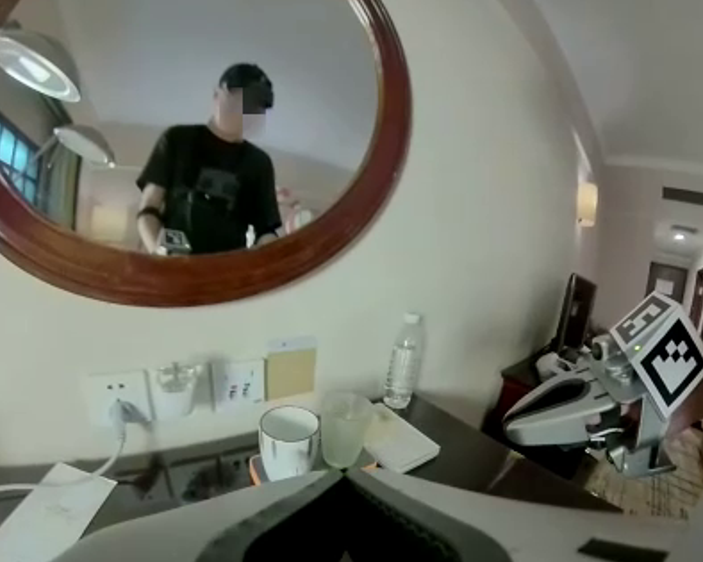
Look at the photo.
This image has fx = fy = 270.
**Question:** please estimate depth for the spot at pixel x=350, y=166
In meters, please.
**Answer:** I'd estimate 0.493 m.

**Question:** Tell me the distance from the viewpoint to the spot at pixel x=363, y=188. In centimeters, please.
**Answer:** About 50.0 cm.

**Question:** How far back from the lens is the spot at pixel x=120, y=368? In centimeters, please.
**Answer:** 29.9 cm.

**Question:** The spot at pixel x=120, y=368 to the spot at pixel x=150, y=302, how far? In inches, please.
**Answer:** That's roughly 4.5 in.

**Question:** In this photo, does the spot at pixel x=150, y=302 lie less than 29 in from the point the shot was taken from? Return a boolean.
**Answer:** True

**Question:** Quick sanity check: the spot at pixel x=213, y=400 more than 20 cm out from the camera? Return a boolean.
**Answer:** True

